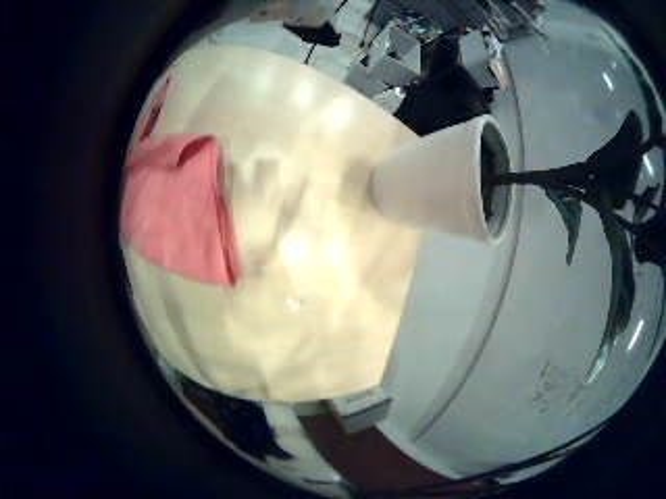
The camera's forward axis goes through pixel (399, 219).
Camera distance of point <448, 229> (cm)?
=> ~20.1 cm
In this picture, how far from the camera is point <361, 308> (cm)?
=> ~31.0 cm
What is the distance between the camera and point <502, 296> (cm)?
=> ~56.9 cm
